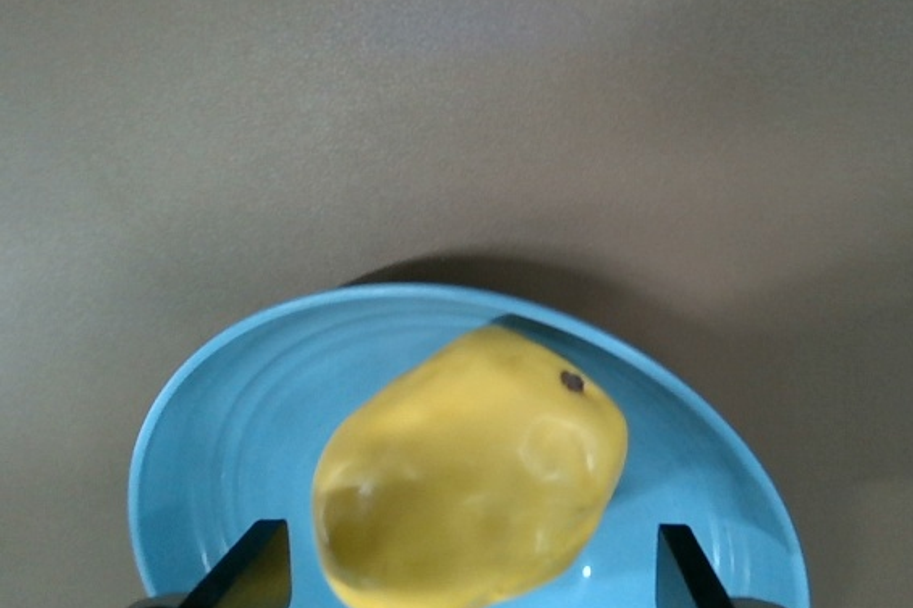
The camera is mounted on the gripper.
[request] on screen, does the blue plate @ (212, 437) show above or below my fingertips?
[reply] above
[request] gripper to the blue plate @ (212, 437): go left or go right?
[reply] left
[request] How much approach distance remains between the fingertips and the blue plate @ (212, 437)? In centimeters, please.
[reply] approximately 2.5 centimeters
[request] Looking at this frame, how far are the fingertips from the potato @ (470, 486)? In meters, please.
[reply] approximately 0.039 meters
